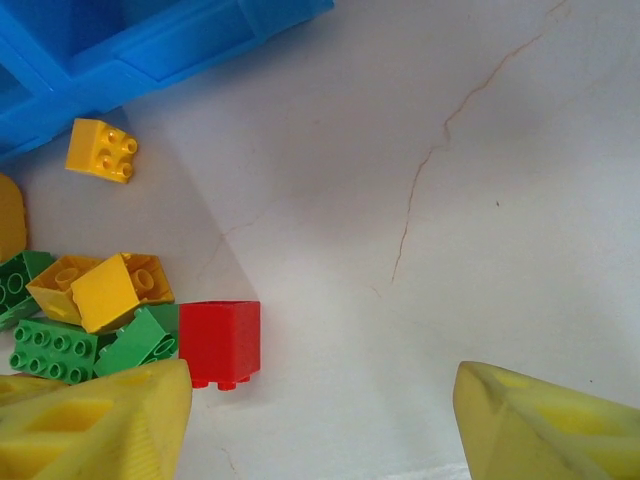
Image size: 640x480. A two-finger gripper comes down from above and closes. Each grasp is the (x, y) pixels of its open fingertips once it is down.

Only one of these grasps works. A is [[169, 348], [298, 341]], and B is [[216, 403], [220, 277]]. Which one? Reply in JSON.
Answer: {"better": "B", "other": "blocked"}

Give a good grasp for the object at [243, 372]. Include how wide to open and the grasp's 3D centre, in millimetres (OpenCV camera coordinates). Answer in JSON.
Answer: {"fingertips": [[209, 268], [258, 413]], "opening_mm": 84, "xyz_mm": [-47, 54, 217]}

